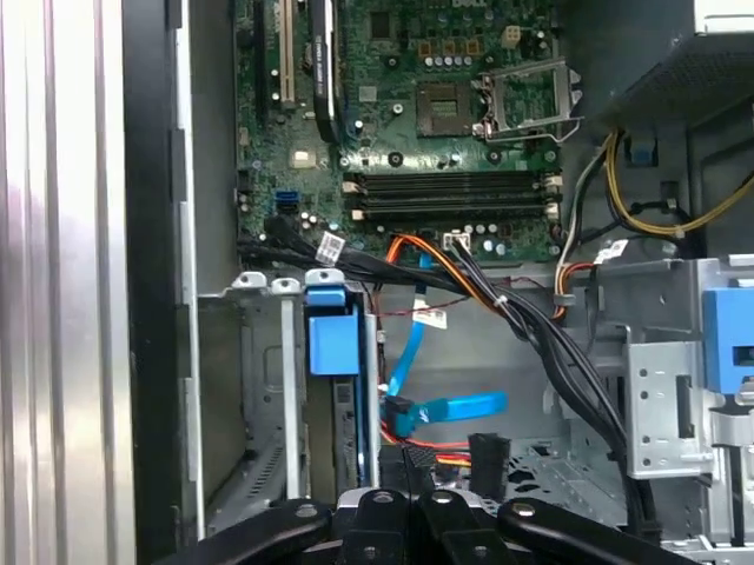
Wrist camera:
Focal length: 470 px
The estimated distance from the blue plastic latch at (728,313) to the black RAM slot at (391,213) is 20.6 centimeters.
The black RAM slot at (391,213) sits 33.6 centimeters from the camera.
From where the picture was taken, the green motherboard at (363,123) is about 35.5 centimeters away.
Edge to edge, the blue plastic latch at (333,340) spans 2.2 centimeters.
